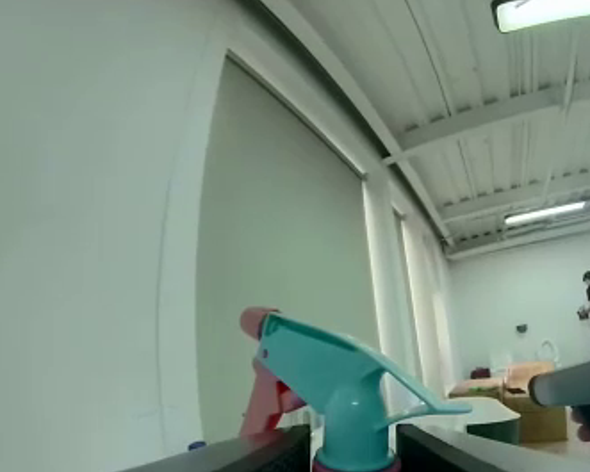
What's farther from the viewpoint: point (243, 107) or point (496, 143)?
Answer:
point (496, 143)
How far is point (444, 143) from where the picture was taken in feet? Round it.
Answer:
7
Next, the distance between point (302, 161) and point (496, 143). [feet] Round it.
Answer:
7
What's the distance from my viewpoint to point (489, 179) in feet? Round it.
Answer:
10
From where this photo was taken, how far away is point (302, 161) in feet? Round it.
Answer:
6
camera distance: point (446, 339) less than point (373, 216)? (yes/no)
Answer:
no
